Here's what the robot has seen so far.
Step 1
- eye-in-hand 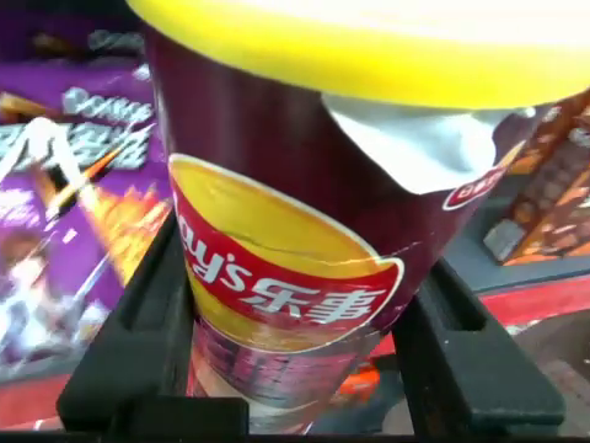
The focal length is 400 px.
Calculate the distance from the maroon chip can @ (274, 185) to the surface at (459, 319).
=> roughly 5.8cm
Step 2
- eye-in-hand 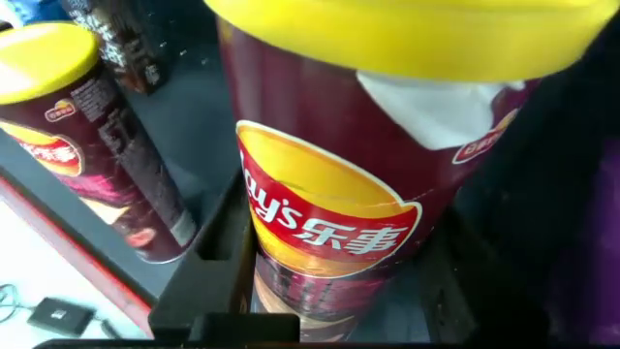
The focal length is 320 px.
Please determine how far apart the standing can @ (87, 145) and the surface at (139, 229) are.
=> roughly 10.3cm
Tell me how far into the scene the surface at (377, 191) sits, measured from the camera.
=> roughly 6.2cm
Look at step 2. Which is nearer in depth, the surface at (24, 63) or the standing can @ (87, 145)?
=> the surface at (24, 63)
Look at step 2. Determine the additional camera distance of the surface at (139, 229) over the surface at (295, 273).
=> roughly 17.8cm
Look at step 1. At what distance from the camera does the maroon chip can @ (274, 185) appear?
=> roughly 5.4cm
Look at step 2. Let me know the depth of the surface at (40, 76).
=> roughly 15.7cm
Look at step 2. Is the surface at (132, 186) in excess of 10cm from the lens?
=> yes
